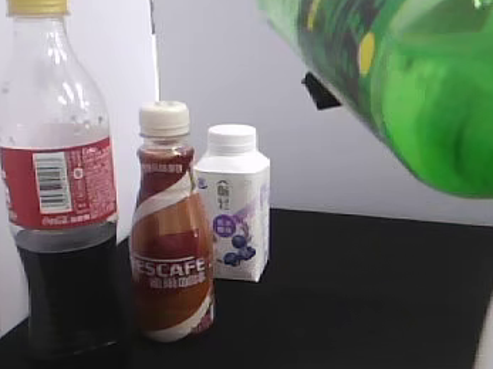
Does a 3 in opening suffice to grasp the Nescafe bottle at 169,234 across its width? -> yes
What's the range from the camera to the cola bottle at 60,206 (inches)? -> 14.0 in
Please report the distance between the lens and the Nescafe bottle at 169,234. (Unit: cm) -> 42.7 cm
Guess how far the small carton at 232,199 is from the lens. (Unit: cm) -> 51.4 cm
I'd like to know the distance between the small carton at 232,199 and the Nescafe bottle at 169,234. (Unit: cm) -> 10.0 cm
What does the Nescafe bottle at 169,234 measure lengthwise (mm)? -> 147 mm
